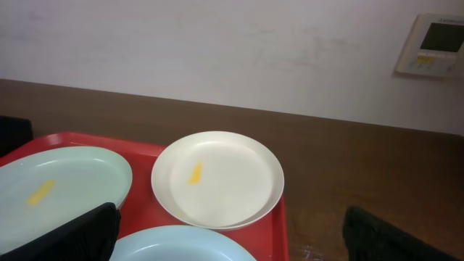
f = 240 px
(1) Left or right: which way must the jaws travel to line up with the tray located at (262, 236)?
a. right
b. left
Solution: a.
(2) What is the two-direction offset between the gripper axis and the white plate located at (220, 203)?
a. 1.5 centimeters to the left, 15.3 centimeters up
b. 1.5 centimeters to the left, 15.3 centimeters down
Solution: b.
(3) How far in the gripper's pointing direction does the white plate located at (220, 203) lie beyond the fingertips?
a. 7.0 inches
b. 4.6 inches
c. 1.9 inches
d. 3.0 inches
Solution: a.
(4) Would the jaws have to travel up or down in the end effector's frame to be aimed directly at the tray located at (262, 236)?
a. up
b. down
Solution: b.
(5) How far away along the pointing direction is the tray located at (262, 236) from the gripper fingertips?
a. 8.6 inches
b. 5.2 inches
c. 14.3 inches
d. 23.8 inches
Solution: b.
